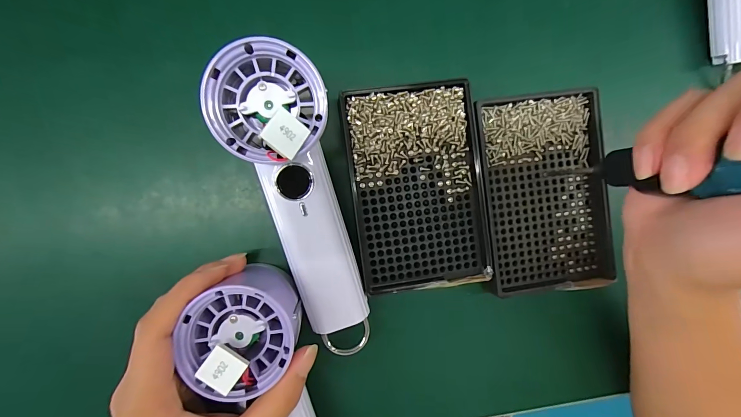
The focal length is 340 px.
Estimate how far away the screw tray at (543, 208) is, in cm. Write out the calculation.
Edge pixels: (537, 95), (558, 290)
True size ≈ 14.1 cm
Apparent size = √((558 - 537)² + (290 - 95)²) = 196 px
Depth = focal length · true size / apparent size = 340 · 14.1 / 196 = 24.5 cm
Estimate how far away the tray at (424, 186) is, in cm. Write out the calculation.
Edge pixels: (406, 84), (430, 288)
True size ≈ 14.0 cm
Apparent size = √((430 - 406)² + (288 - 84)²) = 205 px
Depth = focal length · true size / apparent size = 340 · 14.0 / 205 = 23.2 cm
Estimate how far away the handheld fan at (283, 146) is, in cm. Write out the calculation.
Edge pixels: (217, 52), (368, 341)
True size ≈ 20.1 cm
Apparent size = √((368 - 217)² + (341 - 52)²) = 326 px
Depth = focal length · true size / apparent size = 340 · 20.1 / 326 = 21.0 cm
